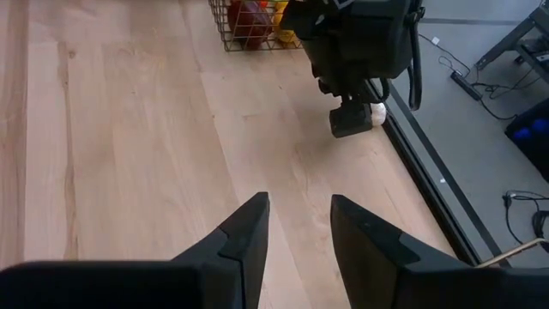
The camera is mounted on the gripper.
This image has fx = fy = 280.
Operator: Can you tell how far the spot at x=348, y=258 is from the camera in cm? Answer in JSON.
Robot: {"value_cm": 8.6}
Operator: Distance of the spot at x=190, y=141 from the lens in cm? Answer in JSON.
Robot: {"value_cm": 40.3}
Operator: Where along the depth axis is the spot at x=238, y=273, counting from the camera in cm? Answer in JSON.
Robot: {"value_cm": 5.4}
